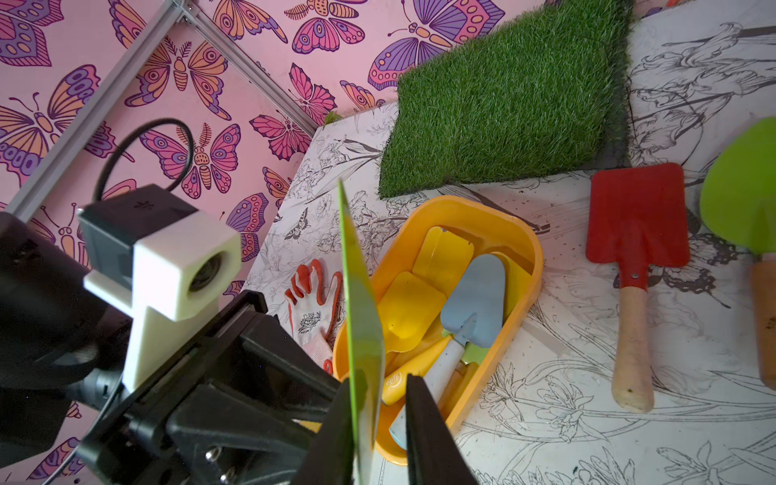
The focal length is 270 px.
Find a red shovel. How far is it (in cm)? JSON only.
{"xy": [637, 231], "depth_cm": 24.6}
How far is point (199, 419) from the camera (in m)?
0.117
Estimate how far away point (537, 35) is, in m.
0.377
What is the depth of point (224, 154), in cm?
70.8
